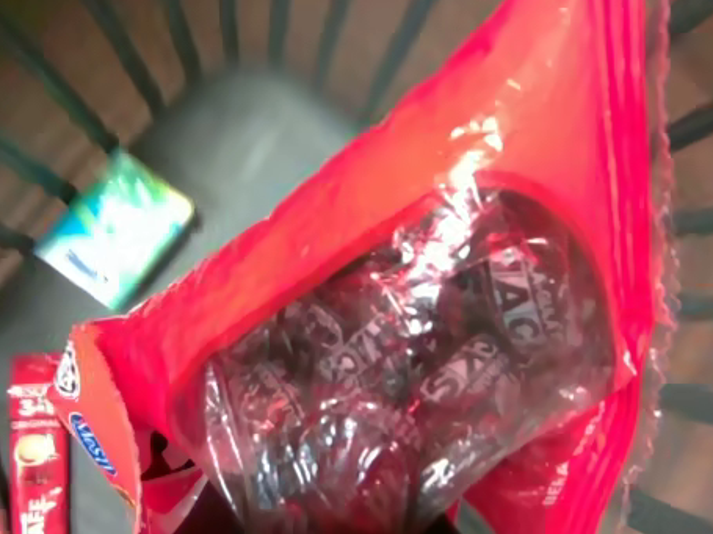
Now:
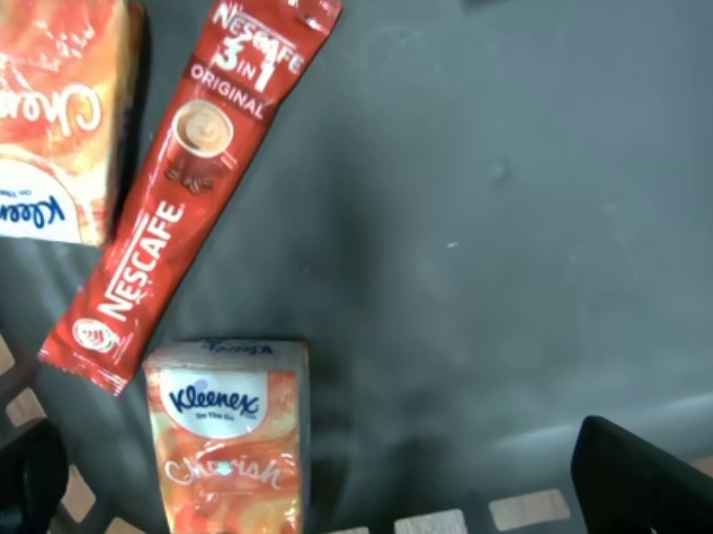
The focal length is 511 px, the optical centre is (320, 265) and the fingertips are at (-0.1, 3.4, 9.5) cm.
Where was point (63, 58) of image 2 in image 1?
out of view
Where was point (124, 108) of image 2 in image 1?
out of view
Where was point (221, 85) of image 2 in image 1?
[31, 423]
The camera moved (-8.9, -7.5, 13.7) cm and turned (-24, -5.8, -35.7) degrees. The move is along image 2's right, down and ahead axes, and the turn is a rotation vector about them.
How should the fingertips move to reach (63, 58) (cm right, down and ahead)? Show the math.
Same point in image 1: out of view, so can't triangulate
Depth by eye ≈ 13.7 cm
Right of the camera = (x - centre x) · depth / focal length = (63 - 320) · 13.7 / 511 = -6.9 cm
Down from the camera = (y - centre y) · depth / focal length = (58 - 265) · 13.7 / 511 = -5.5 cm
From the fingertips = (right, down, depth) - fingertips = (-6.9, -5.5, 13.7) - (-0.1, 3.4, 9.5) = (-6.8, -8.9, 4.2) cm
Would the fingertips close on that exact spot? no
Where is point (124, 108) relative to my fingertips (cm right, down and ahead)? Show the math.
Same point in image 1: out of view, so can't triangulate
Depth by eye ≈ 14.9 cm
Right of the camera = (x - centre x) · depth / focal length = (124 - 320) · 14.9 / 511 = -5.7 cm
Down from the camera = (y - centre y) · depth / focal length = (108 - 265) · 14.9 / 511 = -4.6 cm
From the fingertips = (right, down, depth) - fingertips = (-5.7, -4.6, 14.9) - (-0.1, 3.4, 9.5) = (-5.6, -8.0, 5.4) cm
Would the fingertips close on that exact spot? no
